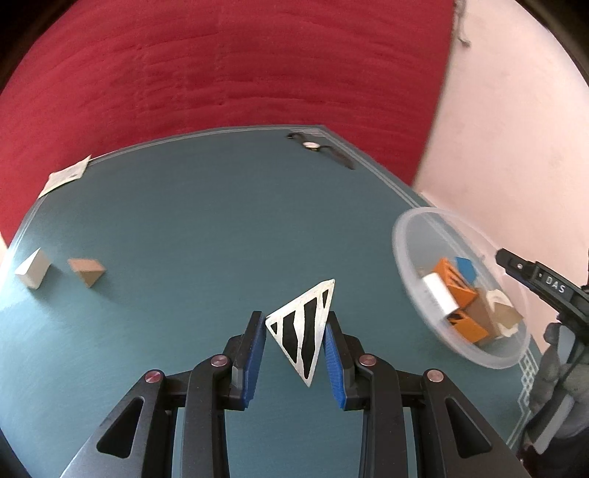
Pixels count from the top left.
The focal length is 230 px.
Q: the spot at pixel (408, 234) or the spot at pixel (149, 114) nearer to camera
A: spot at pixel (408, 234)
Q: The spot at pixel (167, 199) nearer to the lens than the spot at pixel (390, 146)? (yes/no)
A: Yes
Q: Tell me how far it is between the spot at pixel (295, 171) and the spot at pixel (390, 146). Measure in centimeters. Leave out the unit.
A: 55.4
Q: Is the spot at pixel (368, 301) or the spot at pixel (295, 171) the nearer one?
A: spot at pixel (368, 301)
